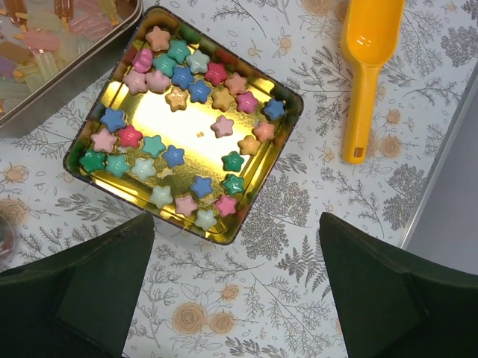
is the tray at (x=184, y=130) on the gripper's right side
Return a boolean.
False
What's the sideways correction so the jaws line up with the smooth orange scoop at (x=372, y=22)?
Right: 15 centimetres
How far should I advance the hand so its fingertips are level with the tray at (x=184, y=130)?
About 17 centimetres
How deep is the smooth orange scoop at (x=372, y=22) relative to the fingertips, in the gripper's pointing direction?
About 27 centimetres
